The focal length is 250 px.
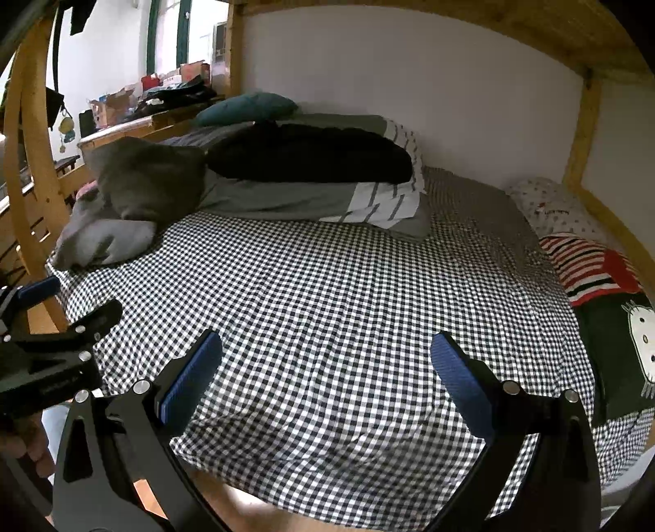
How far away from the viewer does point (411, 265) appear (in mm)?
586

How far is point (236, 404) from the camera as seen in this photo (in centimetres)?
33.6

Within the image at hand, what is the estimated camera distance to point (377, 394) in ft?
1.192

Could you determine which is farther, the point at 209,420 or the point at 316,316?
the point at 316,316

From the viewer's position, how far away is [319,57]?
102.0 centimetres

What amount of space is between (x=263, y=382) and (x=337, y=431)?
139 millimetres

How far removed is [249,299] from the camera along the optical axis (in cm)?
49.1

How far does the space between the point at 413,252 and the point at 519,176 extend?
1.002 m

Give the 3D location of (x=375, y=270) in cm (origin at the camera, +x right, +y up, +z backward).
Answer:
(11.0, -0.5, -56.6)

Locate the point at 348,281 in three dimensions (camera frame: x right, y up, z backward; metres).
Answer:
(0.046, -0.028, -0.538)

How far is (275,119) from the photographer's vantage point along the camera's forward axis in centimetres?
105.7

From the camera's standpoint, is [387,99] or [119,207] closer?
[119,207]

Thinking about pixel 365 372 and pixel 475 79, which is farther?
pixel 475 79

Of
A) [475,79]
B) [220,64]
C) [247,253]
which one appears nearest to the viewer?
[247,253]

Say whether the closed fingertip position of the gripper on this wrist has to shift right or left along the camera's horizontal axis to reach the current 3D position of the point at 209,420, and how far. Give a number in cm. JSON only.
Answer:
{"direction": "left", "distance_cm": 18.2}

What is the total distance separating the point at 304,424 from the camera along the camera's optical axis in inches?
12.68

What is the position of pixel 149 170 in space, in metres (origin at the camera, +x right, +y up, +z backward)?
(-0.541, 0.299, -0.596)

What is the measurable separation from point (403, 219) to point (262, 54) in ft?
4.495

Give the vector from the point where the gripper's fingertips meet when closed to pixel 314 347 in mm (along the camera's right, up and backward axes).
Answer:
(-22, -100, -294)

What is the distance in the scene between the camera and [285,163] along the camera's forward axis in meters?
0.648

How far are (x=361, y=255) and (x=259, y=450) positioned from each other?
0.464 metres

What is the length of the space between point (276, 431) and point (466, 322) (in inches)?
16.56

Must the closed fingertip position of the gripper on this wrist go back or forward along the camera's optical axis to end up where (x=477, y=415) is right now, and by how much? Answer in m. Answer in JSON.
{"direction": "back", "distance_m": 0.062}

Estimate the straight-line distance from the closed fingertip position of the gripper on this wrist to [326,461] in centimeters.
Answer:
28.4

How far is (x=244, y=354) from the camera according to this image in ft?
1.315

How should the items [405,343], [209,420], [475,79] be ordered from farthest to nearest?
[475,79] → [405,343] → [209,420]

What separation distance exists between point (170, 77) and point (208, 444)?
89.23 inches
